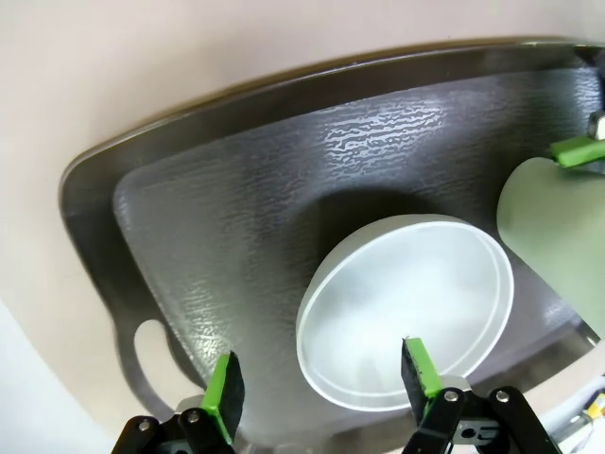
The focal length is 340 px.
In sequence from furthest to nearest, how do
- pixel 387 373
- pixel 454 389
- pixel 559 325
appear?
pixel 559 325, pixel 387 373, pixel 454 389

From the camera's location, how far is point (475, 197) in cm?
19.4

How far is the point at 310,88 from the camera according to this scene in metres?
0.150

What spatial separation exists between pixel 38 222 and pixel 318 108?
0.159 m

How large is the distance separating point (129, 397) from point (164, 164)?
6.64 inches

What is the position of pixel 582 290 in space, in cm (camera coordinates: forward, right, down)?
(11.4, 12.8, 2.5)

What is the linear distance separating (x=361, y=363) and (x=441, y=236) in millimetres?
92

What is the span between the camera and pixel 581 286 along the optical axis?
0.114 m

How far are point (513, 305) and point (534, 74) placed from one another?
0.584ft

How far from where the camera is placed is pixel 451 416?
0.081 metres

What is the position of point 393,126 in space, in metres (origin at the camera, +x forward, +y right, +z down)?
(0.166, 0.050, -0.055)

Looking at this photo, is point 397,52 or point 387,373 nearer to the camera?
point 397,52

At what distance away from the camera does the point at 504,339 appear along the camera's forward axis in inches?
10.11

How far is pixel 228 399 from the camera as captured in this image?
11.2 centimetres

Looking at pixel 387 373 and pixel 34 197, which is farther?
pixel 387 373

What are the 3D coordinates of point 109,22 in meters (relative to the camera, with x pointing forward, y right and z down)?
(0.121, -0.087, -0.099)

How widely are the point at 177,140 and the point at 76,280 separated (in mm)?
100

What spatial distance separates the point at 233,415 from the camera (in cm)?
11.2

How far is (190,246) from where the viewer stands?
17.0 cm

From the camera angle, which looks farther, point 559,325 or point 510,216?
point 559,325

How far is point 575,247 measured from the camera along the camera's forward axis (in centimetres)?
11.8

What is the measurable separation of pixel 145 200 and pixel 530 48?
0.245m

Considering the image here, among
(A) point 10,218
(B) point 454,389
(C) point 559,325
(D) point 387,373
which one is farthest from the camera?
(C) point 559,325
